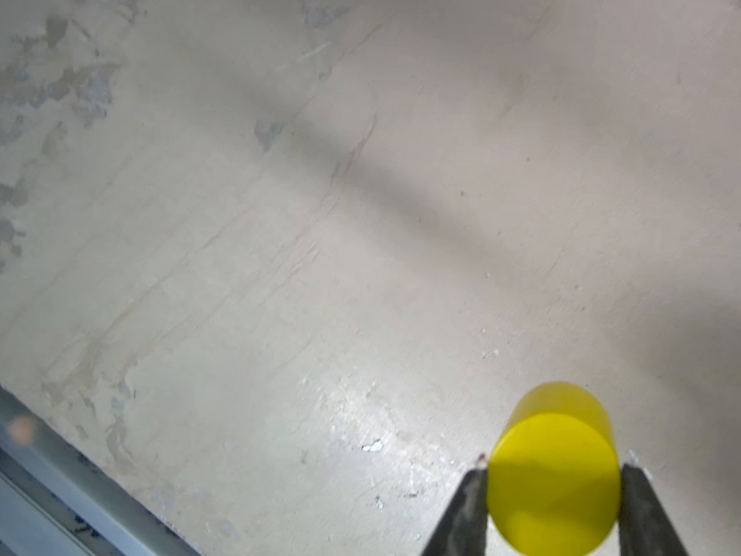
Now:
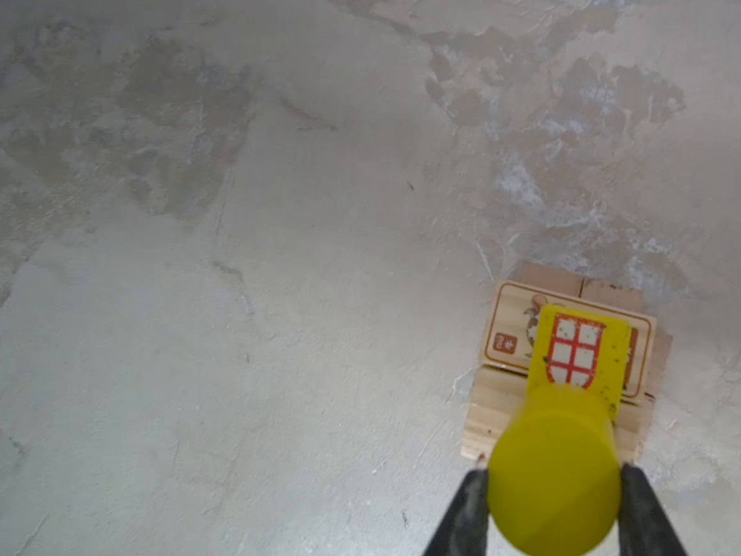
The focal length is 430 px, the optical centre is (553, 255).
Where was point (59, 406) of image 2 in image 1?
out of view
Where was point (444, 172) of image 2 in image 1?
out of view
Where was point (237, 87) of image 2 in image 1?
out of view
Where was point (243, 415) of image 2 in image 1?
out of view
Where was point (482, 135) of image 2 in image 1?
out of view
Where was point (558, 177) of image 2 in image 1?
out of view
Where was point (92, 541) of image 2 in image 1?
[425, 37]
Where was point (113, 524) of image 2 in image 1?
[443, 29]
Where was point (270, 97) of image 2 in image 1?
out of view
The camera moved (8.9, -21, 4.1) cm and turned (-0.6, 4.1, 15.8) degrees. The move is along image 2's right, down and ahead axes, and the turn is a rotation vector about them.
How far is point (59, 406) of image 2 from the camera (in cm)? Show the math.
Match in image 1: out of view, so can't triangulate
Estimated depth ~ 19.9 cm
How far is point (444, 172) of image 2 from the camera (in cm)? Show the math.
Match in image 1: out of view, so can't triangulate
Estimated depth ~ 20.8 cm
